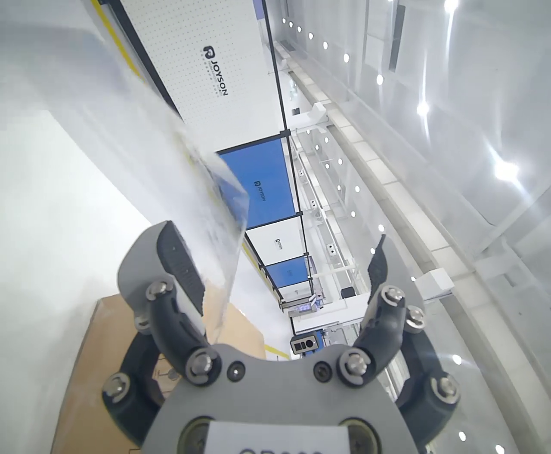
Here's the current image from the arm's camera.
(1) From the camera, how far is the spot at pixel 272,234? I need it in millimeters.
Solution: About 3732 millimeters
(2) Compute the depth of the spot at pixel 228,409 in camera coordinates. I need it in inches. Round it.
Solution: About 2 inches
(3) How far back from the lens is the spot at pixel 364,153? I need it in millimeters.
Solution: About 6175 millimeters
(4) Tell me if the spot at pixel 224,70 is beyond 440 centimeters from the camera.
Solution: No
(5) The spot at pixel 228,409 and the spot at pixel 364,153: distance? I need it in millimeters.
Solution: About 7025 millimeters
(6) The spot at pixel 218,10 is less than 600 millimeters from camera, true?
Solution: No
